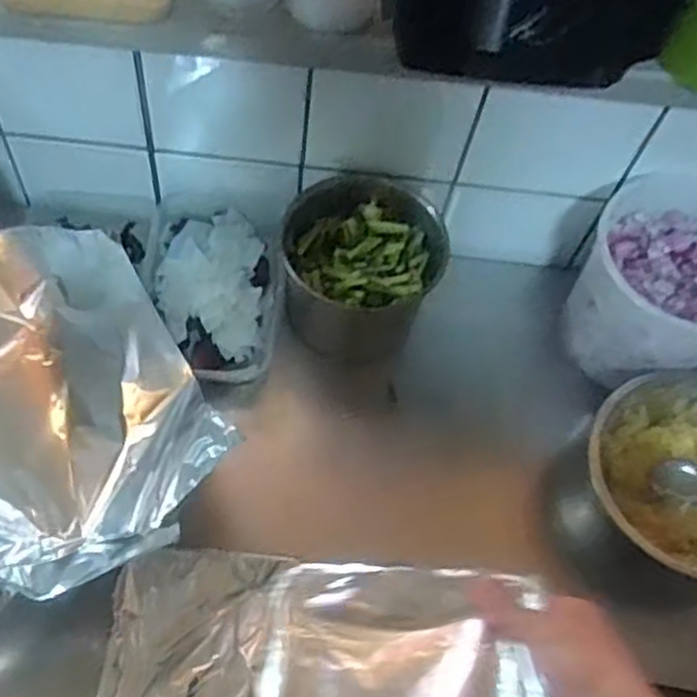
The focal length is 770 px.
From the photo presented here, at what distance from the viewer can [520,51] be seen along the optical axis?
0.66 metres

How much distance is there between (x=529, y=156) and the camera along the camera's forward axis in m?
0.80

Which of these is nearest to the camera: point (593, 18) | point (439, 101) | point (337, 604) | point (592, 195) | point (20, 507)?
point (337, 604)

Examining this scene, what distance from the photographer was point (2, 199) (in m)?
0.81

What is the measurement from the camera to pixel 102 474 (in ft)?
1.95

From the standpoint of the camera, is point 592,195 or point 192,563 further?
point 592,195

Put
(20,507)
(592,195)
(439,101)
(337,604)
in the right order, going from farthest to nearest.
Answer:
(592,195) > (439,101) > (20,507) > (337,604)

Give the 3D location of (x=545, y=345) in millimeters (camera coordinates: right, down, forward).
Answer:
(209, 3, 874)

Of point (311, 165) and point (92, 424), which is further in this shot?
point (311, 165)

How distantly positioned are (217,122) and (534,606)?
53.0cm

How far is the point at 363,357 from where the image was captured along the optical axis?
0.76 meters

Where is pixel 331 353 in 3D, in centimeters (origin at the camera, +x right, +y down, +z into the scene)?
(-2.1, 0.9, 77.9)

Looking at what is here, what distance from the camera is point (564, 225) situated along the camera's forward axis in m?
0.84

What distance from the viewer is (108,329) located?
2.213 ft

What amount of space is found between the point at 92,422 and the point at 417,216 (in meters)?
0.38

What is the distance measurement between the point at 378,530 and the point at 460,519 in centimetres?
7.9

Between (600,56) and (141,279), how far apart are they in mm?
441

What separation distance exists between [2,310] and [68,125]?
9.97 inches

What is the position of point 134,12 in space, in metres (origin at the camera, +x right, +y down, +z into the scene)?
(-0.169, -0.255, 0.610)

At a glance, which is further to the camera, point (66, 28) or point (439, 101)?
point (439, 101)

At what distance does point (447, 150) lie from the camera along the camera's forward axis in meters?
0.77

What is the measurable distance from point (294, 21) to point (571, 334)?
403mm

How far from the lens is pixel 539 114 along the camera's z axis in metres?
0.77
